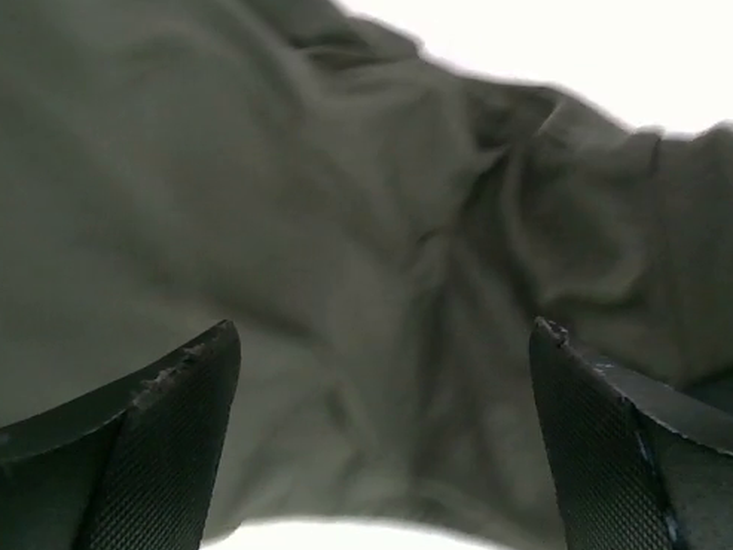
Tell me the distance from the viewpoint to the point at (28, 451). Measure in millimeters. Format: JSON
Answer: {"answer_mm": 75}
Tell me the distance from the viewpoint to the point at (249, 63). Measure in millimeters. Format: JSON
Answer: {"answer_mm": 236}
Tell me the distance from the viewpoint to the point at (85, 439). Measure in millimeters. Format: JSON
Answer: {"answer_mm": 81}
